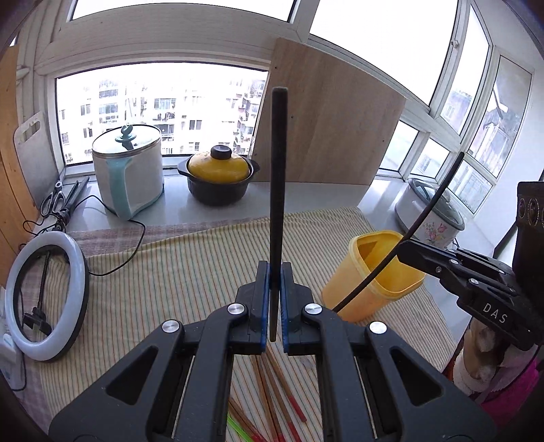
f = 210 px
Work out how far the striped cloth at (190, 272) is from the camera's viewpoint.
335 millimetres
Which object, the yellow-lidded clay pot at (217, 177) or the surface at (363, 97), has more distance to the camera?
The surface at (363, 97)
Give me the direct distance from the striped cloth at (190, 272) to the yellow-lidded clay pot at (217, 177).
208 millimetres
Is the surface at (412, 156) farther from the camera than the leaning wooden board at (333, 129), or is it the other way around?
The surface at (412, 156)
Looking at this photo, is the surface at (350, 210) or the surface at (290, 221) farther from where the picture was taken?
The surface at (350, 210)
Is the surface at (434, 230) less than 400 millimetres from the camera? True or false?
False
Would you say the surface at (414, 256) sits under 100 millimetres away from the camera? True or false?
False
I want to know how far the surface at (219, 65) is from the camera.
435 millimetres
